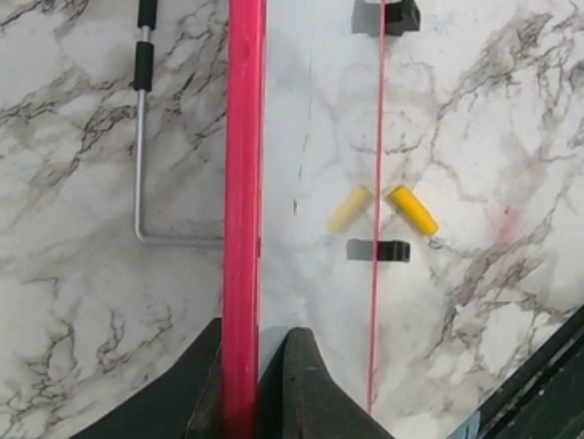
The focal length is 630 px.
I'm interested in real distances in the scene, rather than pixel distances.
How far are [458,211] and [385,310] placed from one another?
0.092m

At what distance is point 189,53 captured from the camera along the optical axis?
37.0 centimetres

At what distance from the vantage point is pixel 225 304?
0.107 metres

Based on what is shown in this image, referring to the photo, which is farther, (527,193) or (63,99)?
(527,193)

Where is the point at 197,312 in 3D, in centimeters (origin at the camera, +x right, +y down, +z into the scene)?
(-5.6, 5.5, 36.7)

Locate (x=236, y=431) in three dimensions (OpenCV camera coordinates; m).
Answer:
(-0.009, 0.036, 0.103)

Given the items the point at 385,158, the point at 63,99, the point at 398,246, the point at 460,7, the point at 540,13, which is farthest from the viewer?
the point at 540,13

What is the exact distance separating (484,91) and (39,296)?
1.091 feet

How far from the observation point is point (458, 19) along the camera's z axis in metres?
0.453

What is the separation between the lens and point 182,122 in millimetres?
367

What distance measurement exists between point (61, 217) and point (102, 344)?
0.241 ft

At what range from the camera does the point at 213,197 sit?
37.3cm

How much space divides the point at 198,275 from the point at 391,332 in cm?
14.3

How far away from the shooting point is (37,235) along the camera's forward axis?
1.088ft

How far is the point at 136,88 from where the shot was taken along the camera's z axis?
0.352 meters

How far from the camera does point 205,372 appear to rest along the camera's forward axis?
107 mm

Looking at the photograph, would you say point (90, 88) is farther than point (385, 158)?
No

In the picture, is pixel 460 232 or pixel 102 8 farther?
pixel 460 232

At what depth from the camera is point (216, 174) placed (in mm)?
375

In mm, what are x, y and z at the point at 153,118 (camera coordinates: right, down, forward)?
(-79, -57, 360)

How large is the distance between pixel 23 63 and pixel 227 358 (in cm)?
28.2

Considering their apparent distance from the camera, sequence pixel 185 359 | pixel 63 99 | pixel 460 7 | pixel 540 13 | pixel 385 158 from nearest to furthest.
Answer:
pixel 185 359
pixel 63 99
pixel 385 158
pixel 460 7
pixel 540 13

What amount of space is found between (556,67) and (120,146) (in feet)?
1.111
